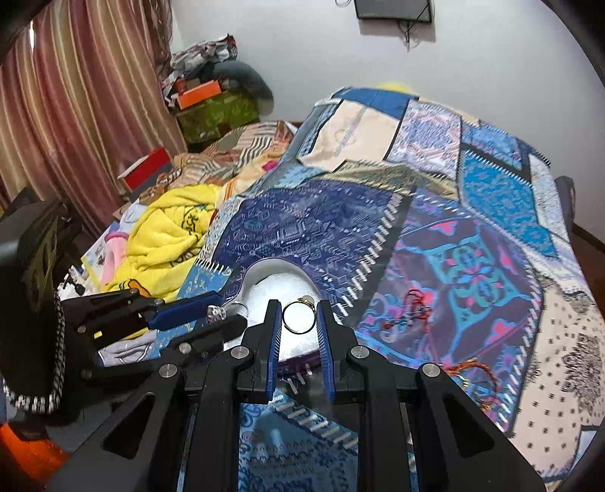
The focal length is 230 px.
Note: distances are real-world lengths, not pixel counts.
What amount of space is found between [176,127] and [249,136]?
3.024 feet

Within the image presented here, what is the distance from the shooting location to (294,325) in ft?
0.571

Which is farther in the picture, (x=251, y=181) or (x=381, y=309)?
(x=251, y=181)

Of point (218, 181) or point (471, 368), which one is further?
point (218, 181)

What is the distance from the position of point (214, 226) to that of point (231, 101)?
1.364m

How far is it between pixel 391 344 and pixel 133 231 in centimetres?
53.8

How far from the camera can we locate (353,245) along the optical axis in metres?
0.238

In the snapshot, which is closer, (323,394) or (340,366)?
(340,366)

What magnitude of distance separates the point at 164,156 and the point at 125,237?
650 millimetres

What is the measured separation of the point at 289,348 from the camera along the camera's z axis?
0.156 m

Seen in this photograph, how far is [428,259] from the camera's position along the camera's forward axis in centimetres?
20.2

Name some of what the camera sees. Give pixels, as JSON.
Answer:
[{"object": "gold ring", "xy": [299, 316]}]

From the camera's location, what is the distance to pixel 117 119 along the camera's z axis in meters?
1.104

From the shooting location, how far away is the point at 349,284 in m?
0.214

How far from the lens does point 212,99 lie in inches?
46.60

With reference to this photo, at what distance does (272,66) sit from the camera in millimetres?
1225

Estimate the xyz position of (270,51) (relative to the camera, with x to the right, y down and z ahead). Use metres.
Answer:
(-0.162, -1.321, 1.132)

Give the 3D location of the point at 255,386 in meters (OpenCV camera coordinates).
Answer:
(-0.012, 0.042, 0.064)
